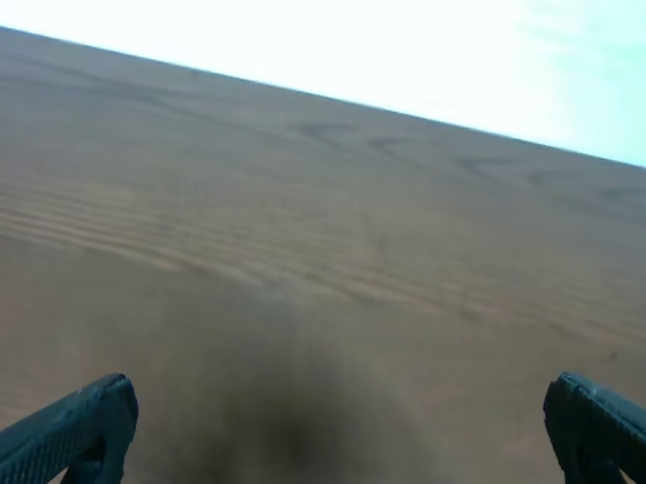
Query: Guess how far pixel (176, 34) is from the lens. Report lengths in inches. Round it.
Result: 22
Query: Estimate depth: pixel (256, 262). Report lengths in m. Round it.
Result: 0.36
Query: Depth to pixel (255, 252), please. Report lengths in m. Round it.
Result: 0.37
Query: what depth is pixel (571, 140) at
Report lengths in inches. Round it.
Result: 24
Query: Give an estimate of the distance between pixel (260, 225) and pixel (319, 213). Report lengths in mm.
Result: 60
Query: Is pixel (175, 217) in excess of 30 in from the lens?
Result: No
